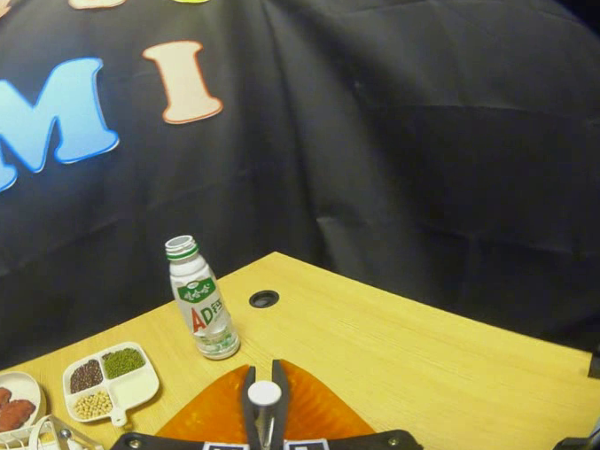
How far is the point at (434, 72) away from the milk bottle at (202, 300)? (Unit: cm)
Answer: 75.3 centimetres
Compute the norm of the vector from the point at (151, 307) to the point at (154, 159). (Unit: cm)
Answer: 41.8 centimetres
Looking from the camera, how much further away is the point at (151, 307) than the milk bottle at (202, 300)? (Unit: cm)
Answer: 30.1 centimetres
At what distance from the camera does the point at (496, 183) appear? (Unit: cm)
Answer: 57.5 centimetres
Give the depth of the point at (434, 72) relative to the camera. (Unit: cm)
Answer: 56.7 centimetres
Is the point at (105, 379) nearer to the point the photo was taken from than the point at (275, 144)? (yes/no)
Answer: yes
